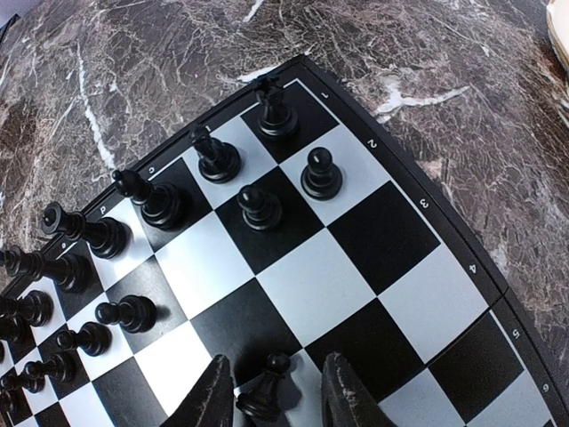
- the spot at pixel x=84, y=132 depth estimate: 17.3 cm
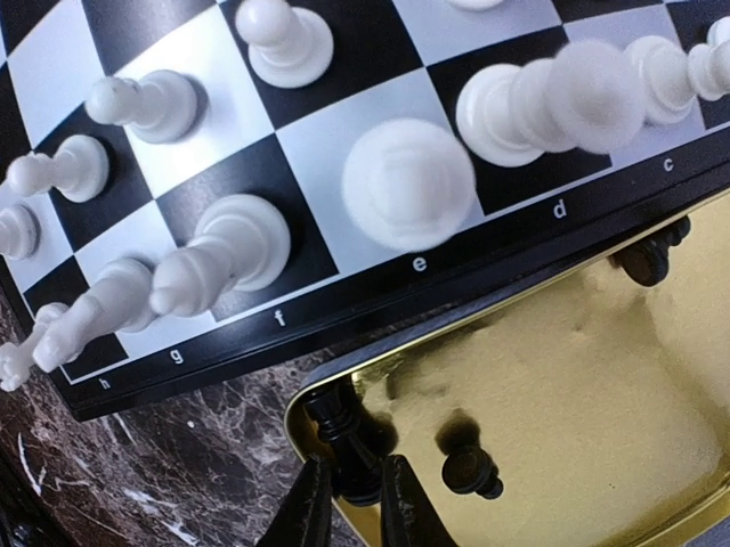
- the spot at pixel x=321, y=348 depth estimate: 8.7 cm
